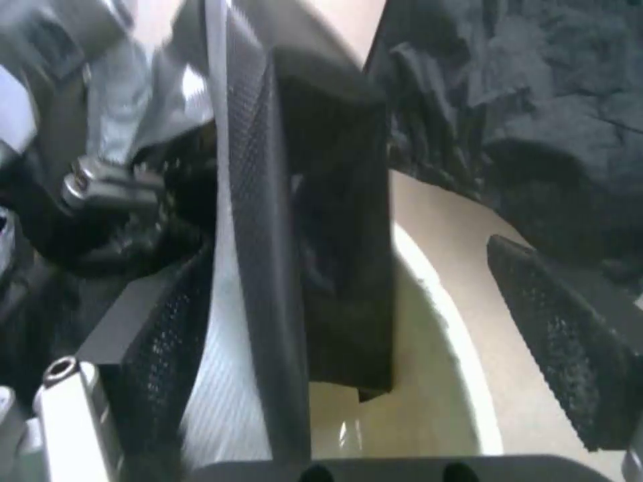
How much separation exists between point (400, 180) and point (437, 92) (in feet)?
0.421

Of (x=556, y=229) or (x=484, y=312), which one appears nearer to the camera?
(x=556, y=229)

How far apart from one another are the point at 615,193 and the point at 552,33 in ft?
0.377

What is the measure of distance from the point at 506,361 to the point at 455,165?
21.4 centimetres

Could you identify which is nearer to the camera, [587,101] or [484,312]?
[587,101]

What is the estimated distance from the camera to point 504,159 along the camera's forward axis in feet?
0.979

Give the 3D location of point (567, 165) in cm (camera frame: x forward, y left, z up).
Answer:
(27.7, -21.2, 4.9)

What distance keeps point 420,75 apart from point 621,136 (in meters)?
0.168

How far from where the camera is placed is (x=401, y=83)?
33.4 cm

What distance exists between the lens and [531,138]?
0.937 feet

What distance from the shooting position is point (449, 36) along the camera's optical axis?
309 millimetres

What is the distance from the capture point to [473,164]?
1.020 ft

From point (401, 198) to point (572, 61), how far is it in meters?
0.209

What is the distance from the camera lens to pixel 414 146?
339mm

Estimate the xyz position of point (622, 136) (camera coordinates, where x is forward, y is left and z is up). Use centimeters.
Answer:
(26.1, -24.5, 6.4)

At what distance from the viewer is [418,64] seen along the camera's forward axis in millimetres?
323

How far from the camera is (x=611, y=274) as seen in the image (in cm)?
28.6

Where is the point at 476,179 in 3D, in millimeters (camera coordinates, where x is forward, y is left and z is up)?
(313, -149, 46)

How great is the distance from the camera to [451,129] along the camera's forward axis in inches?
12.37

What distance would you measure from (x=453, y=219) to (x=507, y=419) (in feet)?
0.682
